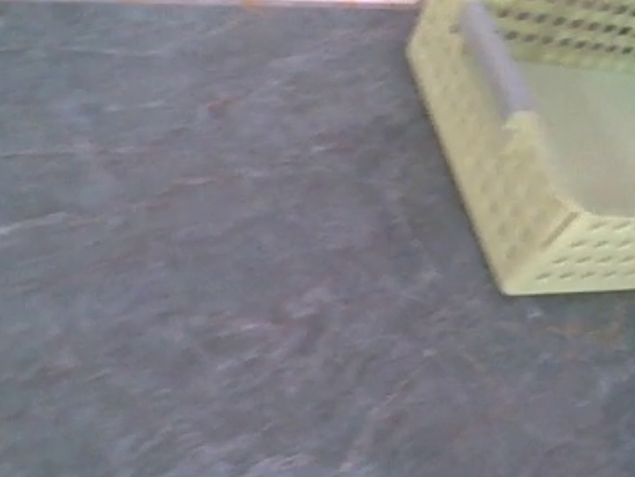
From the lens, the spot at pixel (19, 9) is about 40 cm away.
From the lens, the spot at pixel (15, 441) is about 27 cm away.
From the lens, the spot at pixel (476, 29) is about 37 cm away.
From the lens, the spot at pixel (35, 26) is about 40 cm away.
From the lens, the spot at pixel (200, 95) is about 40 cm away.
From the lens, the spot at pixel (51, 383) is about 28 cm away.
